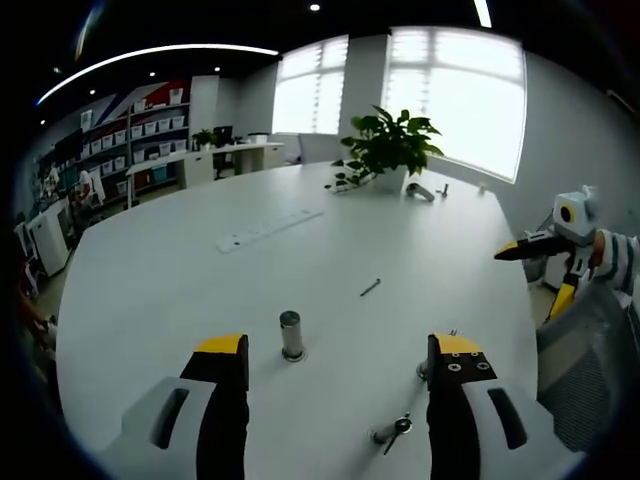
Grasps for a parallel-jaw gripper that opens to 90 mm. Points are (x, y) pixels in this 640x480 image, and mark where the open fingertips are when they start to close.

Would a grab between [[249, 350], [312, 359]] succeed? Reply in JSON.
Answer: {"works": false, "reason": "slips"}

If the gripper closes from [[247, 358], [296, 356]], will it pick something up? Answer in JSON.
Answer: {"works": false, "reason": "slips"}

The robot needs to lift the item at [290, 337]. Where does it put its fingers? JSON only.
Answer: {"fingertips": [[268, 337], [314, 333]]}

